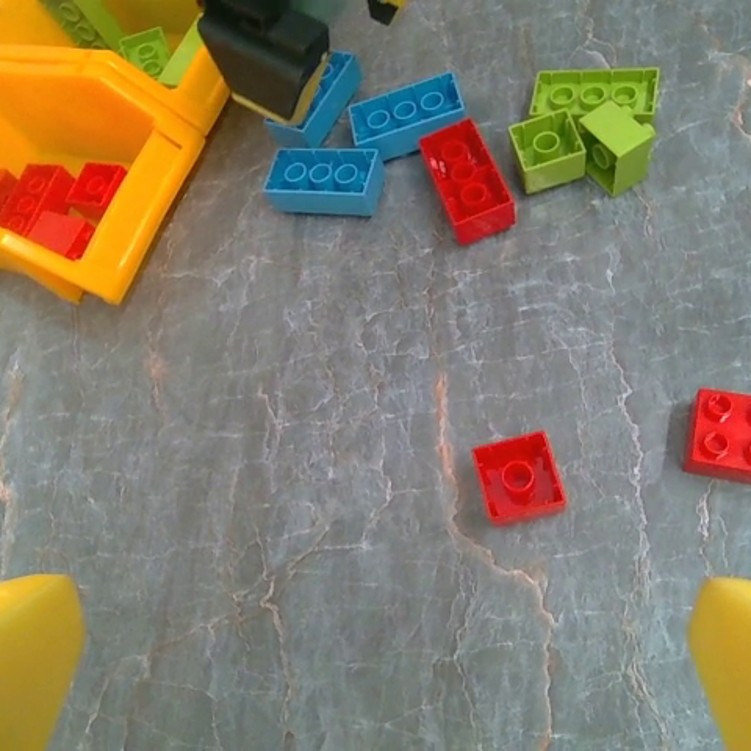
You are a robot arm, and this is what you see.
> Does the width of the green lego near (x=618, y=141) exceed 9 cm? Reply YES or NO.
NO
> Is the small red lego near (x=517, y=470) narrow enough to fit in the gripper, which opens to 1 cm? Reply YES or NO.
NO
> If someone slid the small red lego near (x=517, y=470) over to the green lego near (x=618, y=141), would it travel up or down in the frame?
up
